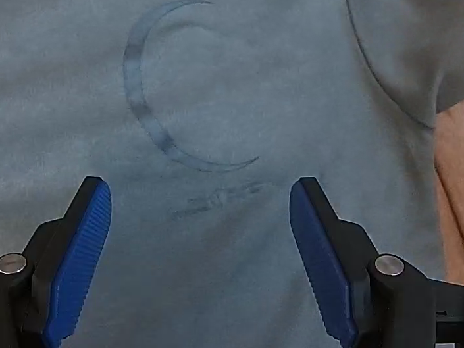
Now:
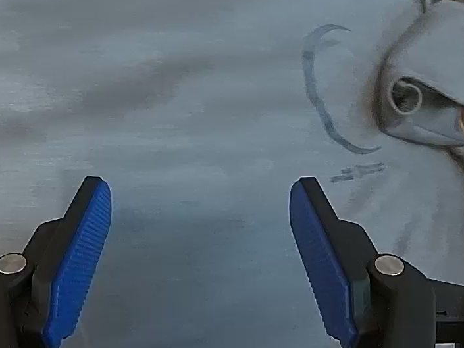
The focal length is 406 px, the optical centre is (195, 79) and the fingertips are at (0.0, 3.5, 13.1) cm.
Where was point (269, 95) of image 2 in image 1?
[74, 113]
